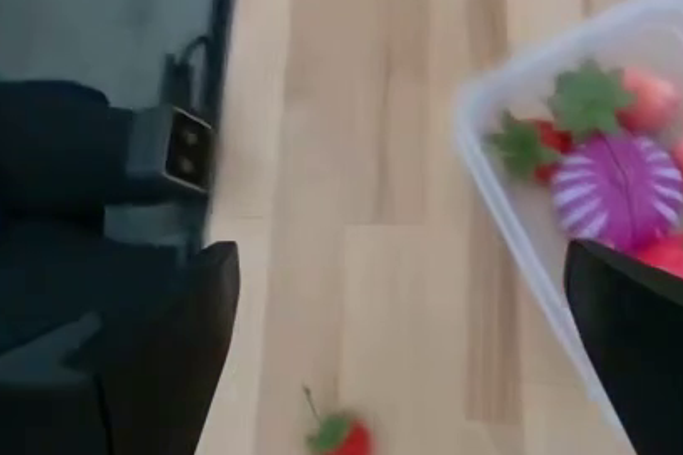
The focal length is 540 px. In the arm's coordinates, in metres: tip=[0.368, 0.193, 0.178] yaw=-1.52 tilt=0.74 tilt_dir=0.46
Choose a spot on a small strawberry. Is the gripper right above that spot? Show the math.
Small strawberry: at (340, 442)
Going straight down, the gripper lands at: (493, 310)
Offset right in the image ≈ -0.073 m
Offset up in the image ≈ -0.061 m
Image right, in the arm's axes = (cos(yaw), sin(yaw)) = (cos(-1.52), sin(-1.52)) = (0.051, -0.999)
Image up, in the arm's axes = (-sin(yaw), cos(yaw)) = (0.999, 0.051)
Move = offset right × image right + offset up × image up = -0.073 × (0.051, -0.999) + (-0.061) × (0.999, 0.051) = (-0.065, 0.070) m
New position = tip + move = (0.368, 0.193) + (-0.065, 0.070) = (0.303, 0.263) m
Distance to move = √((-0.065)² + 0.070²) = 0.096 m
Lined up (within 0.02 m)? 0.096 ≥ 0.02, so no
